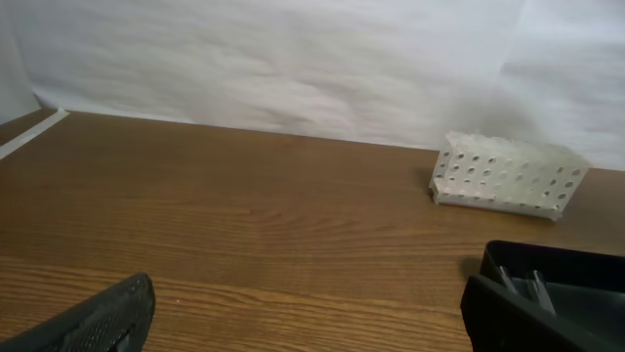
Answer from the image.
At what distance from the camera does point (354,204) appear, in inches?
Somewhere near 17.6in.
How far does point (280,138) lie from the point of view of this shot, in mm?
It's roughly 623mm from the lens.
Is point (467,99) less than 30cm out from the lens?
no
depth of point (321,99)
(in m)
Looks like 0.602m.
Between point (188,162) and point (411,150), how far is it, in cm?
Roughly 41.7cm.
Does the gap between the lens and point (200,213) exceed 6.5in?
yes
